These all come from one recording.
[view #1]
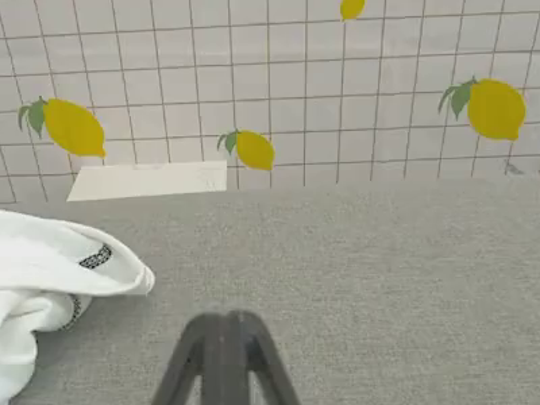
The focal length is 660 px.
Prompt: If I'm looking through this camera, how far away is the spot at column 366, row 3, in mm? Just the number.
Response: 892

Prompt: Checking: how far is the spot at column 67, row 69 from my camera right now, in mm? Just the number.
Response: 908

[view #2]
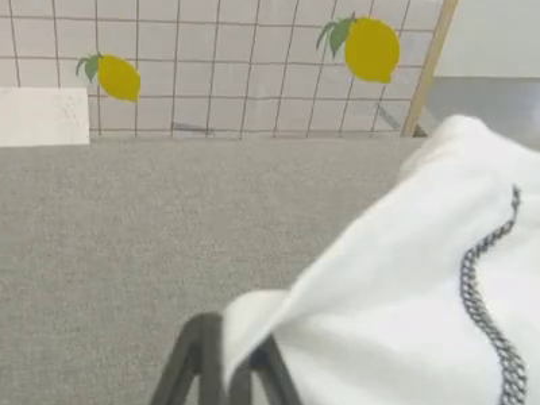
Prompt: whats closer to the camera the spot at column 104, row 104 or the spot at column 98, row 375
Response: spot at column 98, row 375

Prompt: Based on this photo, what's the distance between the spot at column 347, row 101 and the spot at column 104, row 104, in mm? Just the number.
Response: 339

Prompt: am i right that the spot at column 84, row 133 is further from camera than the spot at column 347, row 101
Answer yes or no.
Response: No.

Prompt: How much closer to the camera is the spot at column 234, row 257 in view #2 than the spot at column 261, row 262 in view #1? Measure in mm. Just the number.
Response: 74

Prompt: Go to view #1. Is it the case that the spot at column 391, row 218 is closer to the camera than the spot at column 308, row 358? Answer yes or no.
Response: No.

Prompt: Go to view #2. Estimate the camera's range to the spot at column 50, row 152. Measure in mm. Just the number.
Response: 361

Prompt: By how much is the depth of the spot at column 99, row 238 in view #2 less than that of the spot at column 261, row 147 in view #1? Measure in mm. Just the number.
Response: 685

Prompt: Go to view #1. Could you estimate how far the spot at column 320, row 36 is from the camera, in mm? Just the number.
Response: 909

